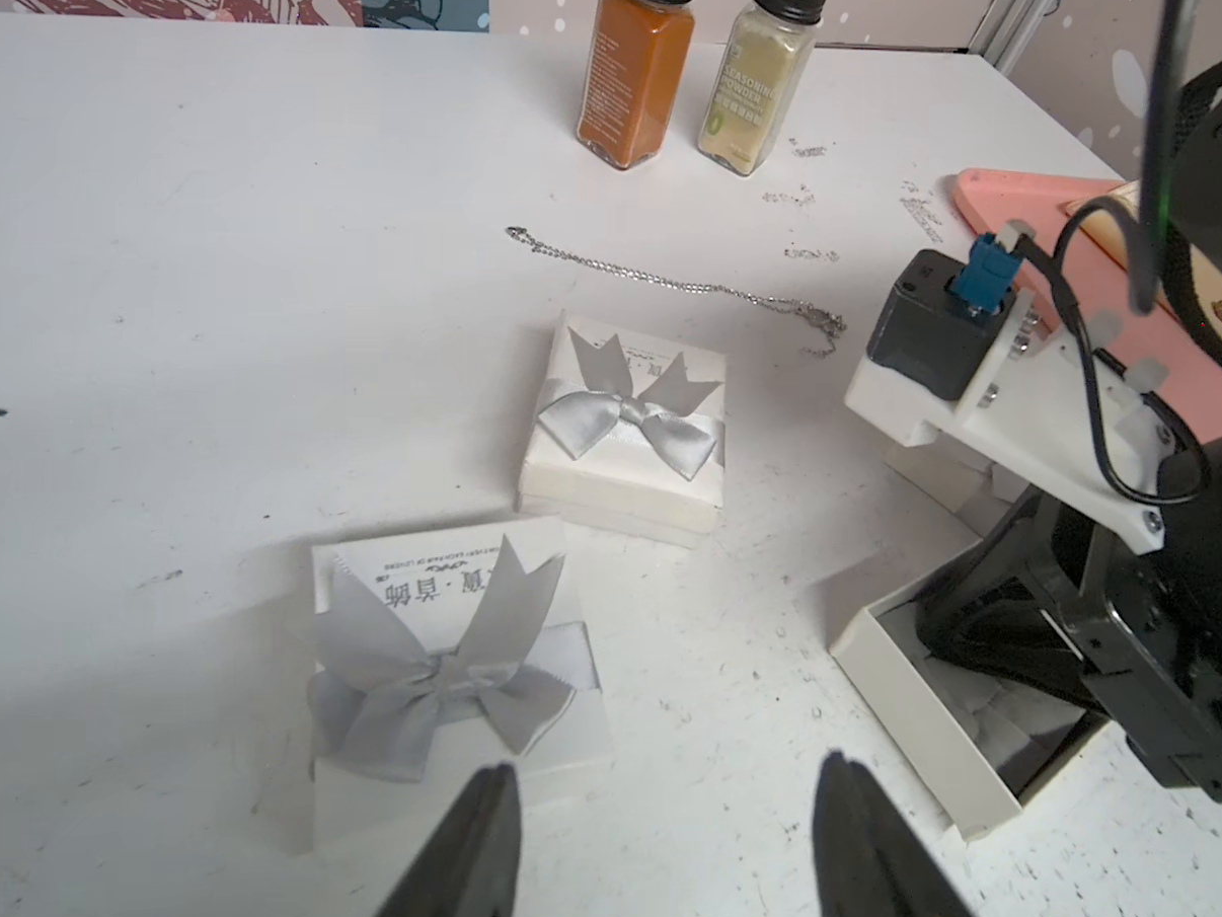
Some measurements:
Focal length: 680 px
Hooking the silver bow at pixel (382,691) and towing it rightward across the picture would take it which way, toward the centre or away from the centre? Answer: toward the centre
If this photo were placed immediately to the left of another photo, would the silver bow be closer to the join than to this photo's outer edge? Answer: no
